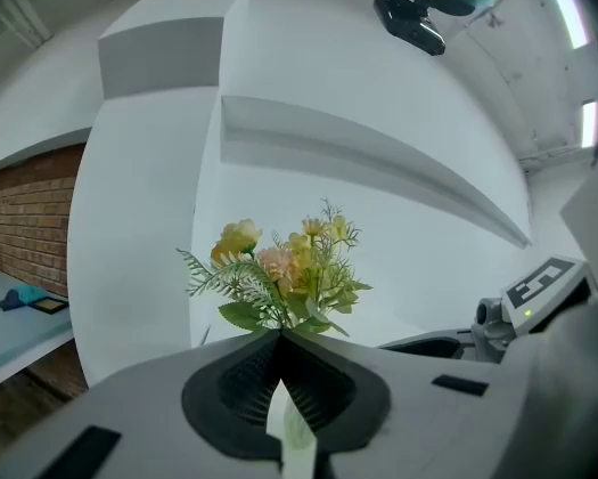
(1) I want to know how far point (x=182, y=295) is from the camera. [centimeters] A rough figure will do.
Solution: About 31 cm.
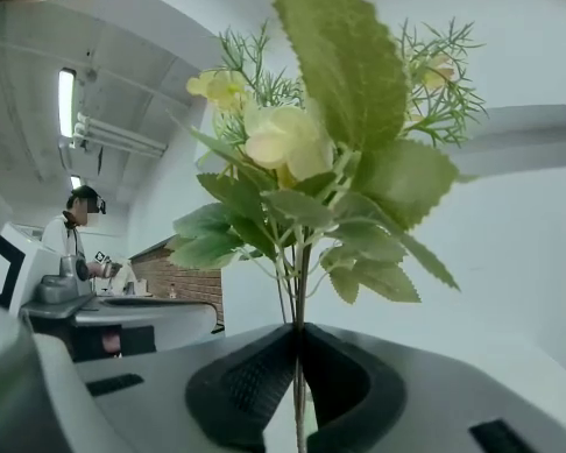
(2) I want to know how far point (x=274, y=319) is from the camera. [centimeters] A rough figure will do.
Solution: About 56 cm.
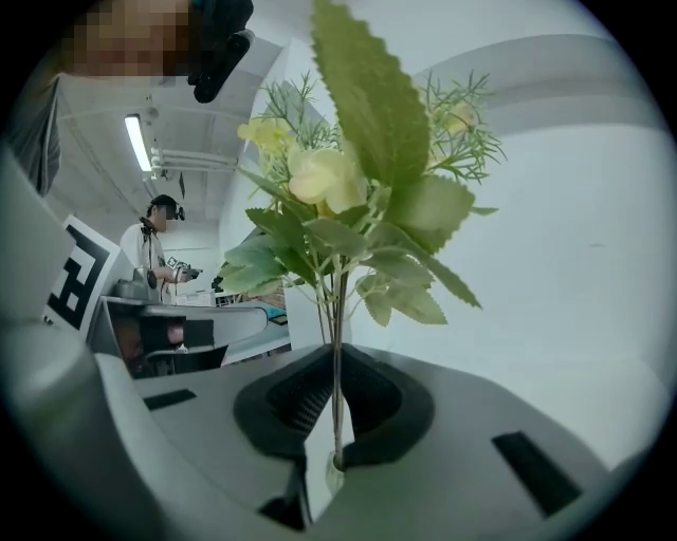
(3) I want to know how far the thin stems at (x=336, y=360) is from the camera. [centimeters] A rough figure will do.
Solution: About 10 cm.
